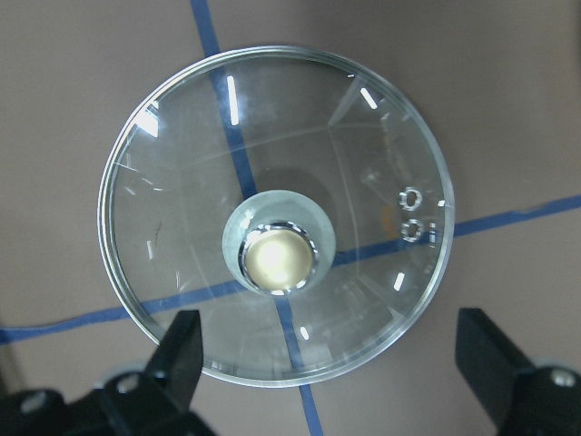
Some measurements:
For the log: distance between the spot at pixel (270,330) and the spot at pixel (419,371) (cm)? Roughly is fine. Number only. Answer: 12
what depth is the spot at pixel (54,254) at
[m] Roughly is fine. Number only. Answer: 0.29
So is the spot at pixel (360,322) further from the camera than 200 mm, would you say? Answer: Yes.
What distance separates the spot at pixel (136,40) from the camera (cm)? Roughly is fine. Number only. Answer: 26
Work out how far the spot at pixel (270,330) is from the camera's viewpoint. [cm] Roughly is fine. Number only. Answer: 31
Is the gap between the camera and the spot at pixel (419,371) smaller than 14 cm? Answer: No.
